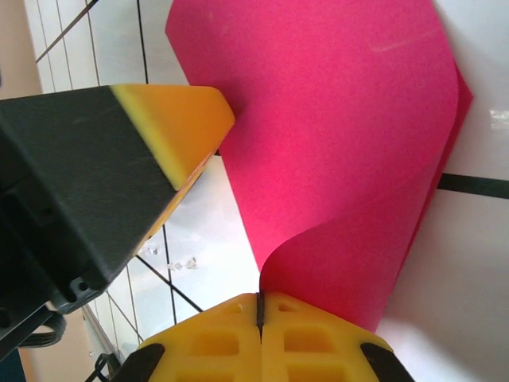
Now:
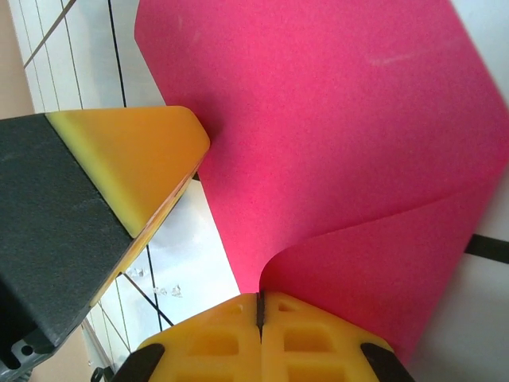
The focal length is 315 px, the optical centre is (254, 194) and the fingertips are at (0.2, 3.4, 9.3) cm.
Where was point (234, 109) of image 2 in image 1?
[256, 92]
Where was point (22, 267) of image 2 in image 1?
[86, 212]
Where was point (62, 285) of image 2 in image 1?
[117, 228]
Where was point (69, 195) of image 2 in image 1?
[126, 153]
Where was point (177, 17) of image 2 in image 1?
[208, 13]
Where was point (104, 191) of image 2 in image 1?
[154, 151]
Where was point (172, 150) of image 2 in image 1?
[207, 123]
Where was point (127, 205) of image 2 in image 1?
[175, 164]
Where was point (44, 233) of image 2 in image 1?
[104, 184]
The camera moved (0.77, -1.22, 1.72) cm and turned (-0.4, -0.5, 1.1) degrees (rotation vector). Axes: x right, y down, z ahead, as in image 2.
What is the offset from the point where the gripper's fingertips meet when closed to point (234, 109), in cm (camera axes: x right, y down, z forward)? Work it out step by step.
Same point in image 1: (256, 92)
Lens distortion: small
Corrected for the turn = (256, 92) rotated by (0.4, 0.5, -1.1) degrees = (257, 90)
Parallax in x = 257 - 234 = 23 px
Pixels from centre = 257 - 254 = 3 px
Depth = (focal length × move right - pixels from centre × move ahead) / parallax = (315 × 0.77 - 3 × 1.72) / 23 = (242.55 - 5.16) / 23 = 237.39 / 23 = 10.3 cm
Right of the camera = (x - centre x) × depth / focal length = (234 - 254) × 10.3 / 315 = -0.7 cm
Down from the camera = (y - centre y) × depth / focal length = (109 - 194) × 10.3 / 315 = -2.8 cm
From the fingertips = (right, down, depth) - fingertips = (-0.7, -2.8, 10.3) - (0.2, 3.4, 9.3) = (-0.9, -6.2, 1.0) cm
Between the fingers? no
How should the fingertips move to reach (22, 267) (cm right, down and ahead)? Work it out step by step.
Same point in image 1: (86, 212)
Lens distortion: small
Corrected for the turn = (86, 212) rotated by (0.4, 0.5, -1.1) degrees = (90, 213)
Parallax in x = 90 - 22 = 68 px
Pixels from centre = 90 - 254 = -164 px
Depth = (focal length × move right - pixels from centre × move ahead) / parallax = (315 × 0.77 - (-164) × 1.72) / 68 = (242.55 - (-282.08)) / 68 = 524.63 / 68 = 7.7 cm
Right of the camera = (x - centre x) × depth / focal length = (22 - 254) × 7.7 / 315 = -5.7 cm
Down from the camera = (y - centre y) × depth / focal length = (267 - 194) × 7.7 / 315 = 1.8 cm
From the fingertips = (right, down, depth) - fingertips = (-5.7, 1.8, 7.7) - (0.2, 3.4, 9.3) = (-5.9, -1.6, -1.6) cm
Between the fingers? no
